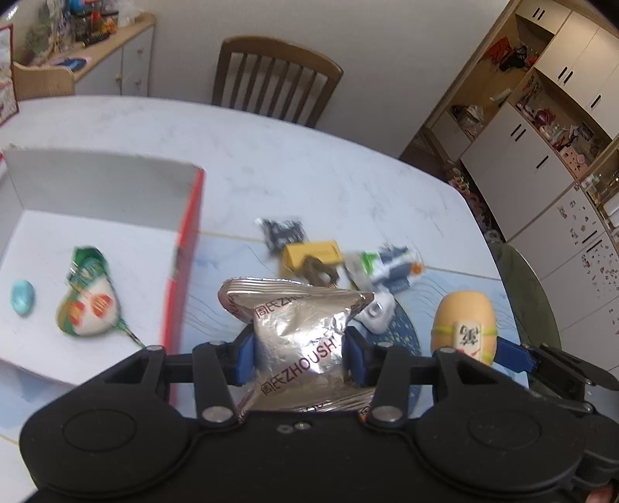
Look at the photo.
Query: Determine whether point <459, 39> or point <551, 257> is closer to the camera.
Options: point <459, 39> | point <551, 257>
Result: point <459, 39>
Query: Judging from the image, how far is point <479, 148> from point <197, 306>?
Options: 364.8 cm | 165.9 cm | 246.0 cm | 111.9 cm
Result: 246.0 cm
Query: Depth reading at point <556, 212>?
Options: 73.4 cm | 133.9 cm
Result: 133.9 cm
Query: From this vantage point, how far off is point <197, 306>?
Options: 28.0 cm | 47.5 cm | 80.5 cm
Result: 28.0 cm
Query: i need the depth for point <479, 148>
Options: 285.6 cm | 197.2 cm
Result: 197.2 cm
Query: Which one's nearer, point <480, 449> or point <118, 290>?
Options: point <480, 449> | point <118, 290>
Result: point <480, 449>
